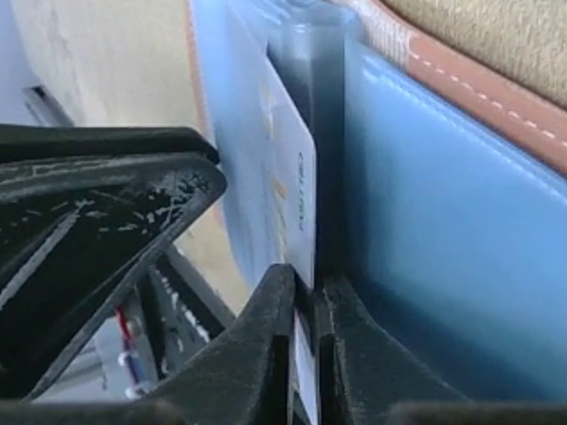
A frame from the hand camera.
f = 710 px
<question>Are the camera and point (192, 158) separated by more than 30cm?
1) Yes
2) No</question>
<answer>2</answer>
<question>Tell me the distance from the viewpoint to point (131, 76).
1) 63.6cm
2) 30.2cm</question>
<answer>2</answer>
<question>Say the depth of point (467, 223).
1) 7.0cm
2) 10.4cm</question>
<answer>2</answer>
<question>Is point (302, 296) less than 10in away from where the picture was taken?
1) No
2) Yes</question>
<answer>2</answer>
